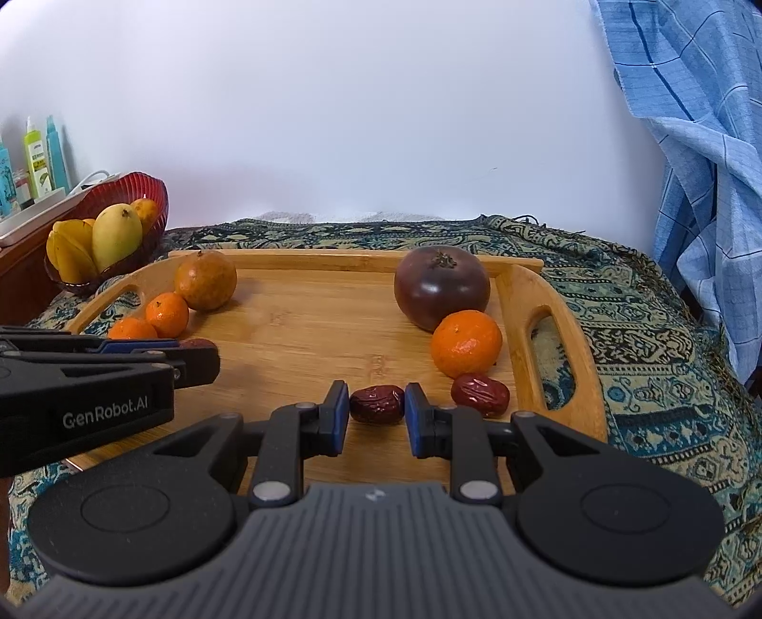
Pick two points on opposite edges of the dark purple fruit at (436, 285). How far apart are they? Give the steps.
Actual span ≈ 6.2 cm
Edge pixels: (396, 302), (483, 266)
Span in the image = √((483 − 396)² + (302 − 266)²) = 94 px
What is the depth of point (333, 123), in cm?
48.2
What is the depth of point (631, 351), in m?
0.213
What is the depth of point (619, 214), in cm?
47.7
